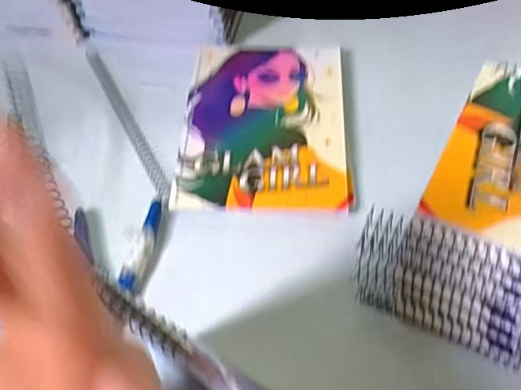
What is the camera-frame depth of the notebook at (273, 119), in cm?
47.1
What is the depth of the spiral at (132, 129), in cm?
48.9
